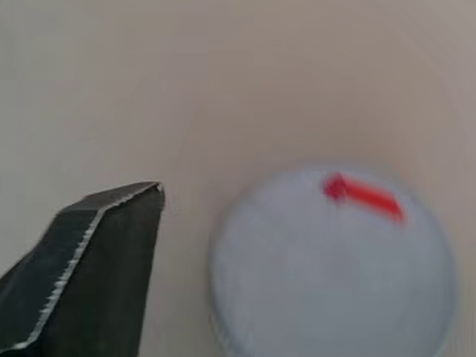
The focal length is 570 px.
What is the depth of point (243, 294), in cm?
11.4
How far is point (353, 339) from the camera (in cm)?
11.0
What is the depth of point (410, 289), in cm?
11.6
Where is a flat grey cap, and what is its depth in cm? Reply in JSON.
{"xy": [333, 287], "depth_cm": 11.5}
